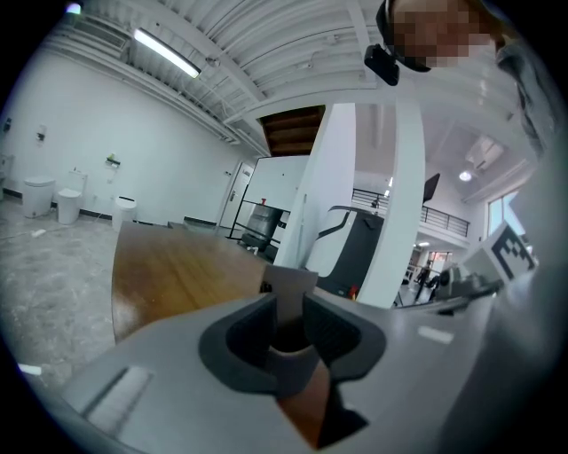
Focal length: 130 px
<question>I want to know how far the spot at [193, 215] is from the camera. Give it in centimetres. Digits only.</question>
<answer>264.0</answer>
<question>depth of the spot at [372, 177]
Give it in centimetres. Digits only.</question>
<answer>427.8</answer>
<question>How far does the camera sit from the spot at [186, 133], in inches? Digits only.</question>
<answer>77.5</answer>
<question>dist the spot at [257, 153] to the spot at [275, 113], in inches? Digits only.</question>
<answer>68.3</answer>
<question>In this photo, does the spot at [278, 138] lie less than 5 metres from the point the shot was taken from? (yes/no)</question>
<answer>yes</answer>
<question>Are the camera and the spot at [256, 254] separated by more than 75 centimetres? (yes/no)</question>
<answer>yes</answer>
